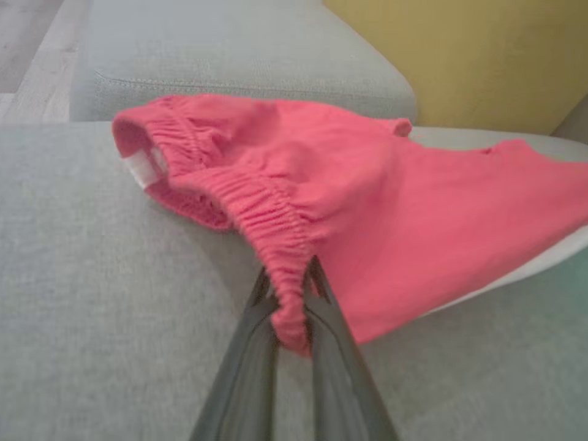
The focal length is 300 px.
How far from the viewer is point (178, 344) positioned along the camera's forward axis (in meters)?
0.125

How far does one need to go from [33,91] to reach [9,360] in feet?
3.580

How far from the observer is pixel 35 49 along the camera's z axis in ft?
3.355

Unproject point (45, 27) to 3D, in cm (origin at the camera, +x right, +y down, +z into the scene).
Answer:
(-99.2, -77.1, 115.7)

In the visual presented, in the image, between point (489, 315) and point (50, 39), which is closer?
point (489, 315)

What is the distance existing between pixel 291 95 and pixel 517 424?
0.420 m

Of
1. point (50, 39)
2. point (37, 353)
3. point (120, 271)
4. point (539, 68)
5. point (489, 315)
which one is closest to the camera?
point (37, 353)

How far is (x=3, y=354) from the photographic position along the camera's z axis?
4.28 inches

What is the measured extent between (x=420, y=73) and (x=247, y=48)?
353mm

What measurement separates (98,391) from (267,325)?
0.284 ft

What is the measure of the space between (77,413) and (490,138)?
47.8 centimetres

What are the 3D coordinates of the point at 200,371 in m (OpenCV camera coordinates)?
(-0.038, 0.062, 0.120)

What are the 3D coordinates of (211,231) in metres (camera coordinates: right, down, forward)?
(-0.048, 0.007, 0.171)

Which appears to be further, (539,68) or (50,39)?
(50,39)

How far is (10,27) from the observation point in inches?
43.42

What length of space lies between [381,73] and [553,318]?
0.482 metres

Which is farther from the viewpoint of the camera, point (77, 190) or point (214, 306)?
point (77, 190)

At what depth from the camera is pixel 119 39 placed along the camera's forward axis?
1.308ft

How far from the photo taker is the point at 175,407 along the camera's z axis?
0.359 ft

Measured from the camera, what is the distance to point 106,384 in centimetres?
11.0

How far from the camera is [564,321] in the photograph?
0.178 m

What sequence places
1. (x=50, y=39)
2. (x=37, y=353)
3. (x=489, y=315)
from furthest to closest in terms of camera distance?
(x=50, y=39) → (x=489, y=315) → (x=37, y=353)

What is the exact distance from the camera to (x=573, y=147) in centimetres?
47.4
